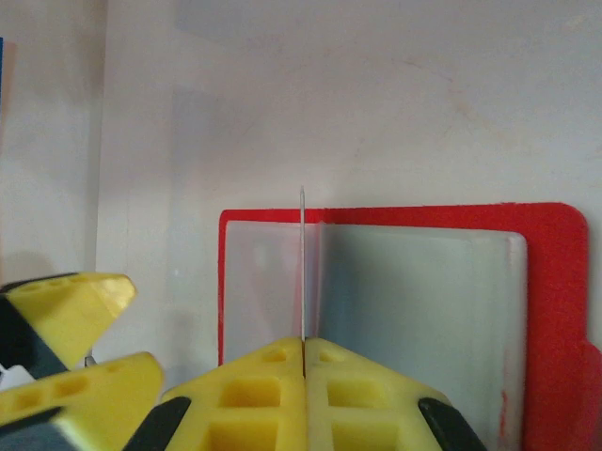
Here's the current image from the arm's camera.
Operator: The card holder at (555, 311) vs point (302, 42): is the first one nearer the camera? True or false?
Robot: true
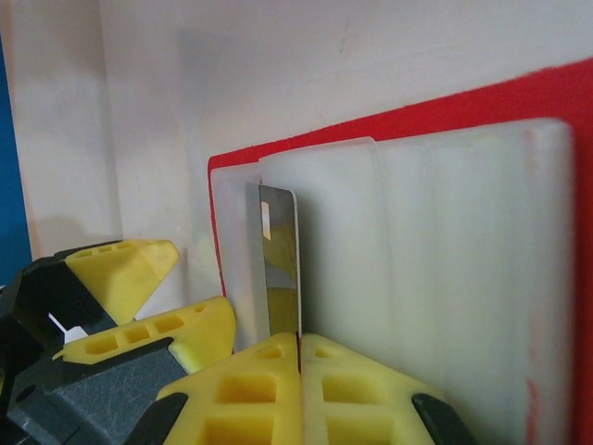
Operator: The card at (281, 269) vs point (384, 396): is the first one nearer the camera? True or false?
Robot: false
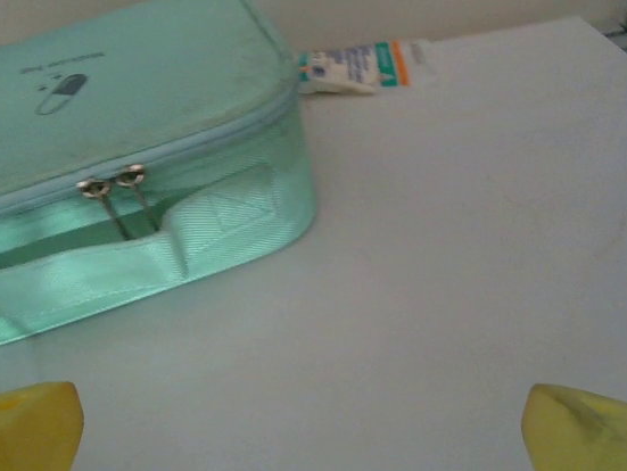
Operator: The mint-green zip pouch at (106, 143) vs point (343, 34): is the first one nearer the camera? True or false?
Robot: true
